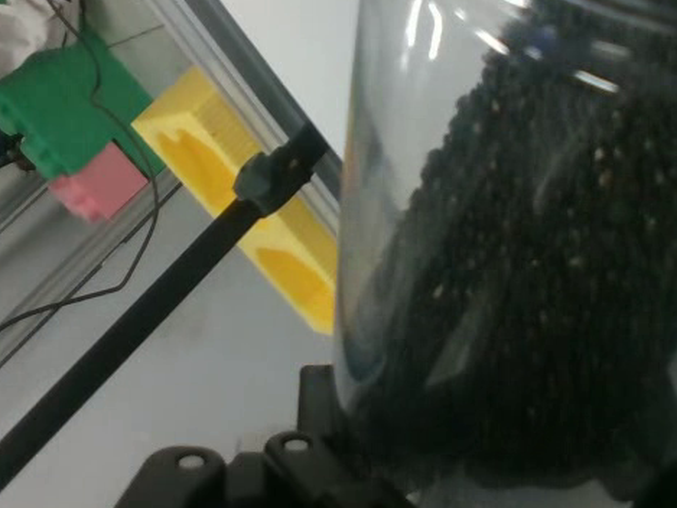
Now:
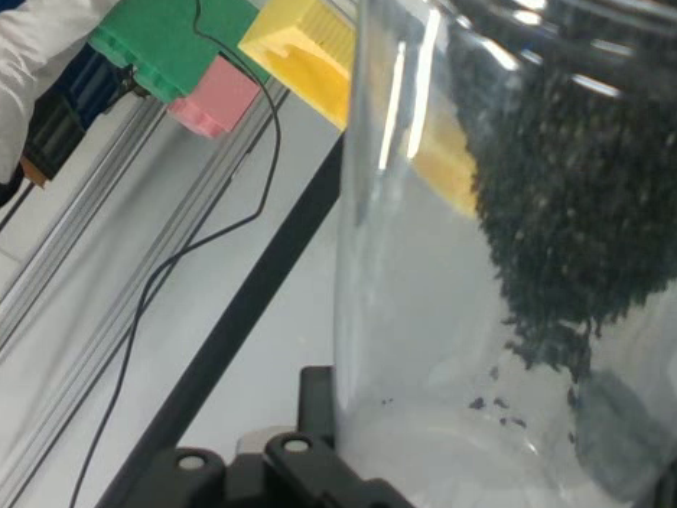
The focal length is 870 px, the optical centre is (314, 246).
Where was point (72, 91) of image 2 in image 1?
out of view
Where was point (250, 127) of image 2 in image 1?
[130, 219]
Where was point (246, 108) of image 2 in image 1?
[129, 199]
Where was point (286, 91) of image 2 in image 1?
[172, 185]
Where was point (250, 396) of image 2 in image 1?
[76, 490]
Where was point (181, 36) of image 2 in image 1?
[77, 117]
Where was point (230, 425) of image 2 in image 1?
out of view
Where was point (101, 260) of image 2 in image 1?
out of view
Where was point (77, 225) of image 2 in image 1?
out of view
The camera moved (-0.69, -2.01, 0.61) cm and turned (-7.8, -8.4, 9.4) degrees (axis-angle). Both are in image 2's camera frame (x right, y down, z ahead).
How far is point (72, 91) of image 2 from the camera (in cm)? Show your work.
Match in image 1: out of view, so can't triangulate
Estimated depth ~ 257.8 cm
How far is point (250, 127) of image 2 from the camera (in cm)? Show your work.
Match in image 1: (130, 219)
Lens distortion: small
Without the rotation = (130, 219) rotated by (7.8, 8.4, -9.4) degrees = (247, 121)
Parallax in y = 121 - 127 = -6 px, too small to triangulate
Estimated depth ~ 229.3 cm
